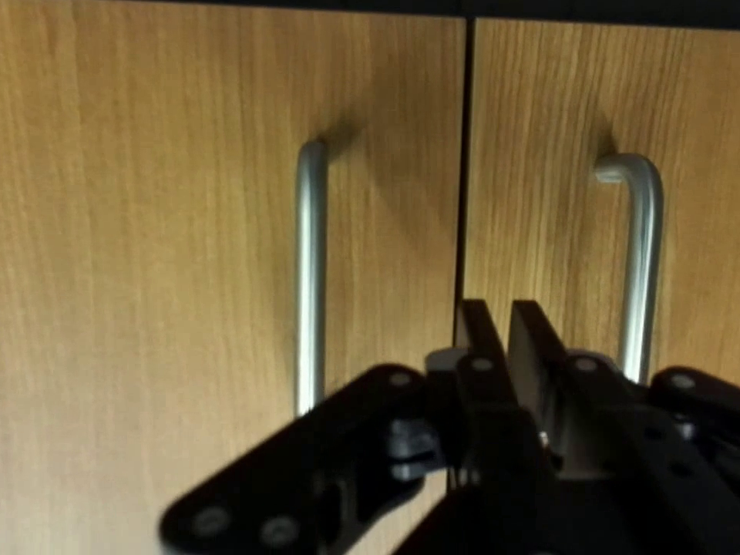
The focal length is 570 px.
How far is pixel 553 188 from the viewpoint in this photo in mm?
203

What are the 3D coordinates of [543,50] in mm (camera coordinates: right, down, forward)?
(61, -81, 197)

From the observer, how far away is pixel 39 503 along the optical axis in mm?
213

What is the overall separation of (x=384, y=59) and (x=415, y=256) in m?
0.07

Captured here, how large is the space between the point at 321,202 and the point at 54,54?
0.11m

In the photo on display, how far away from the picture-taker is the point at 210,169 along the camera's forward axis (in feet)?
0.66

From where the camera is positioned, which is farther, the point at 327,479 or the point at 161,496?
the point at 161,496

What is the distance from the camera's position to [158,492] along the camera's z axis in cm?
21.5

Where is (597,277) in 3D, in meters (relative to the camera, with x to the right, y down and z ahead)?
(0.085, 0.000, 0.207)

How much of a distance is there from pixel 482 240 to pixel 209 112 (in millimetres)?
106

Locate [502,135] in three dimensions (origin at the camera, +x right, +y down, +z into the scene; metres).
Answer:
(0.048, -0.051, 0.201)

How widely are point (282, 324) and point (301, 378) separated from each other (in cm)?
3.4

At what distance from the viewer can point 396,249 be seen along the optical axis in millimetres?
205

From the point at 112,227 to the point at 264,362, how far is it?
0.07m

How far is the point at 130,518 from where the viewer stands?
216 mm

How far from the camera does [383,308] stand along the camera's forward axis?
0.681 ft

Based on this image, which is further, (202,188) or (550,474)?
(202,188)

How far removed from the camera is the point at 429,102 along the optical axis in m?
0.20

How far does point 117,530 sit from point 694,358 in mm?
228

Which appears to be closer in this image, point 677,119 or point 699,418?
point 699,418

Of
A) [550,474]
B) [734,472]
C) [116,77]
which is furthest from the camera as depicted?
[116,77]

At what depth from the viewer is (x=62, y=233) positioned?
202 mm

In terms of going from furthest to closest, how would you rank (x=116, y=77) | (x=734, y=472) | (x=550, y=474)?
(x=116, y=77) > (x=734, y=472) > (x=550, y=474)
